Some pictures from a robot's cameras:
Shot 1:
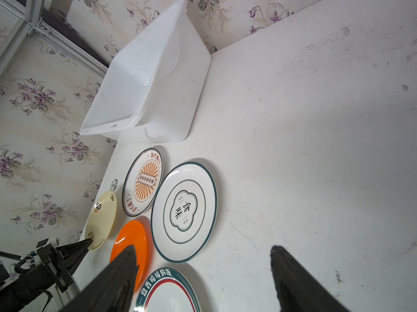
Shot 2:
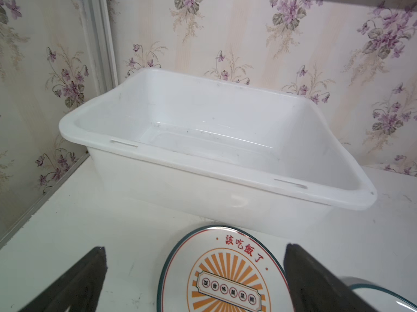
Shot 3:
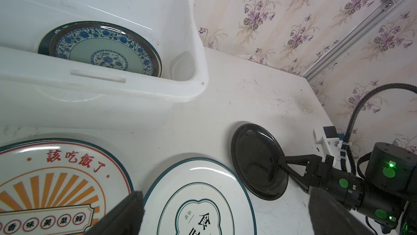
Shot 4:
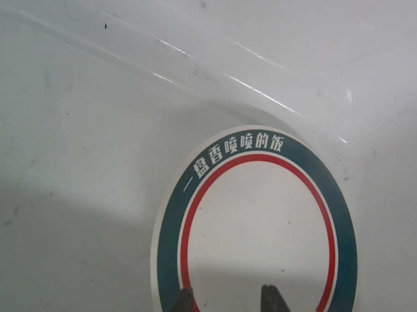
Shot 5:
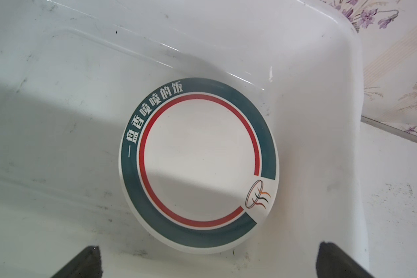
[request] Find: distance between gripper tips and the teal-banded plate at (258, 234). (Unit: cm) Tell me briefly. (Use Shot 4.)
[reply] About 10.6 cm.
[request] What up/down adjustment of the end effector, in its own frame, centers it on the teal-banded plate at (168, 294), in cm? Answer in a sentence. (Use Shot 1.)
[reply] Offset is 26.7 cm down.
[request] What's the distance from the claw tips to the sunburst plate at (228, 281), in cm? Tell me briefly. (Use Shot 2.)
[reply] 20.5 cm from the fingertips.
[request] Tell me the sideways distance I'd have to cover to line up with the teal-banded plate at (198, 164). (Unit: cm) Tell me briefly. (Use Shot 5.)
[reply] Estimate: 1.2 cm to the left.
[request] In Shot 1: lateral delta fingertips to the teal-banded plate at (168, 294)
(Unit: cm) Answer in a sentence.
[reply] That's 5.9 cm to the left.
